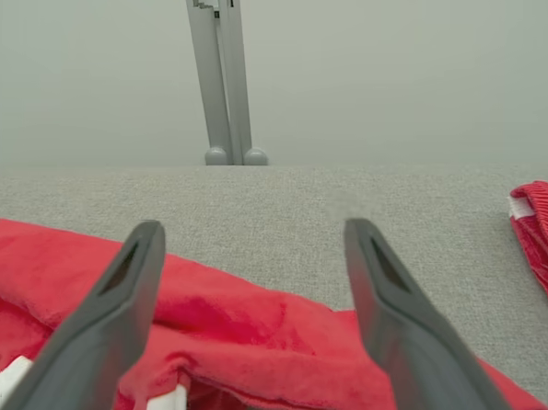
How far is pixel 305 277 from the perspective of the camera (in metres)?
0.310

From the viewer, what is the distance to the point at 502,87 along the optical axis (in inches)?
26.31

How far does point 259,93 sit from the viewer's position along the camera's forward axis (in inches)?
27.99

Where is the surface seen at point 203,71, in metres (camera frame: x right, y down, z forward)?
(-0.113, -0.212, 0.709)

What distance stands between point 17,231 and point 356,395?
241mm

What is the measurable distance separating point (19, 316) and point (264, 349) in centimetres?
17.2

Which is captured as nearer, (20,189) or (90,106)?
(20,189)

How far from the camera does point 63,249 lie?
0.271 meters

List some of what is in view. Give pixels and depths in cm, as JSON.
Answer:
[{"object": "grey post", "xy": [215, 15], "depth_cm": 65.8}, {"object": "garment", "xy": [239, 318], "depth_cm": 20.3}]

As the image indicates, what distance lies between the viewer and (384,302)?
0.285ft

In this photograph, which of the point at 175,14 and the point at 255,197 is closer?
the point at 255,197

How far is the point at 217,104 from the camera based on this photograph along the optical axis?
737mm

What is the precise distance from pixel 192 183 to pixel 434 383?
379 millimetres

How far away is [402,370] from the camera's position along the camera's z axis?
0.258 feet

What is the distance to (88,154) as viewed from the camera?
81.8 cm

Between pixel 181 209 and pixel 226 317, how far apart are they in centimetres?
19.9

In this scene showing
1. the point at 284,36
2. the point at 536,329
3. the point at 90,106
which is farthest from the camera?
the point at 90,106

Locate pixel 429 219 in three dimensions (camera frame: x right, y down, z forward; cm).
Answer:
(11.9, 1.1, 36.3)
